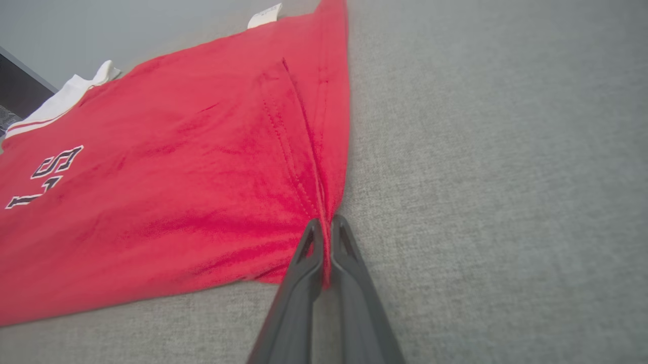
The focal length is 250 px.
Figure out whether the surface at (537, 39) or the surface at (64, 155) is nearer the camera.
Answer: The surface at (537, 39)
Is the surface at (493, 249) less than 7.1 inches away from where the picture was taken? (Y/N)
Answer: Y
Which is farther out, the surface at (325, 309) or the surface at (196, 238)?
Answer: The surface at (196, 238)
I wonder if the surface at (283, 229) is further away from the camera than the surface at (345, 44). (Y/N)
Answer: N
